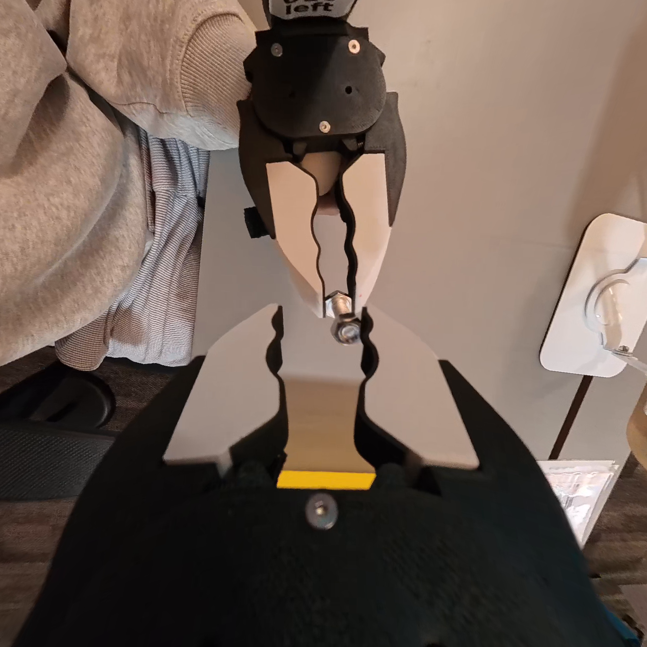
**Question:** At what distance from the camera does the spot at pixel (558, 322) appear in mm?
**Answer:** It's about 393 millimeters away.

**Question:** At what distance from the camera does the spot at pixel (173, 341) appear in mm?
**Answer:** It's about 376 millimeters away.

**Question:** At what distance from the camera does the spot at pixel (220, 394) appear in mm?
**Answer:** It's about 79 millimeters away.

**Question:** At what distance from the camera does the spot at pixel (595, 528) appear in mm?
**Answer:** It's about 1696 millimeters away.

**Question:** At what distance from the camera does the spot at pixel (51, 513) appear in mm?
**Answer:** It's about 1110 millimeters away.

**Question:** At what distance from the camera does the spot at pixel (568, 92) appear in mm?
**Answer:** It's about 318 millimeters away.

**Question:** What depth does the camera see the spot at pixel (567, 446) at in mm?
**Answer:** Its depth is about 464 millimeters.

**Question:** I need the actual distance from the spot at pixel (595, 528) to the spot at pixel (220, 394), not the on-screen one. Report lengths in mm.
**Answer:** They're about 2684 millimeters apart.

